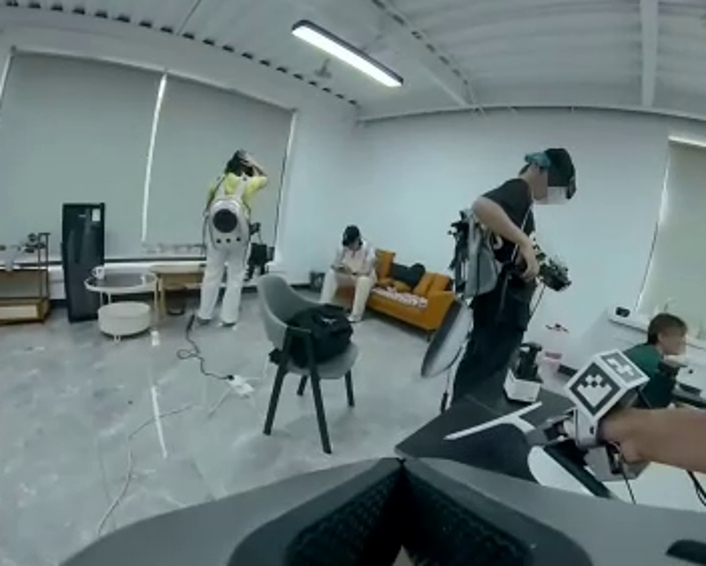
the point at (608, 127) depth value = 88.3 in
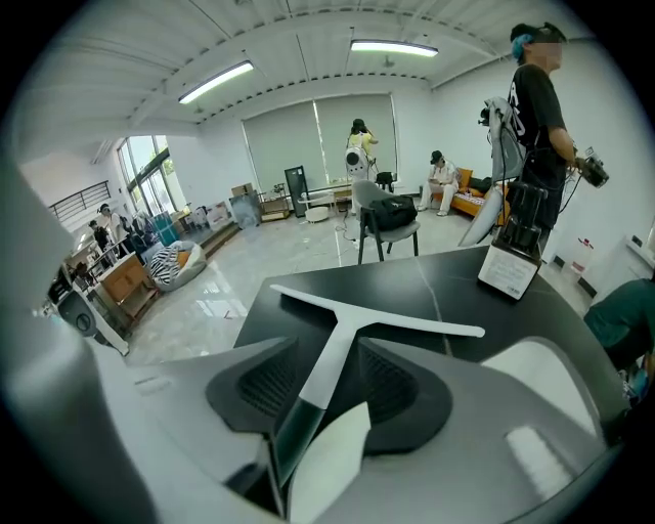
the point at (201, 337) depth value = 42.9 in
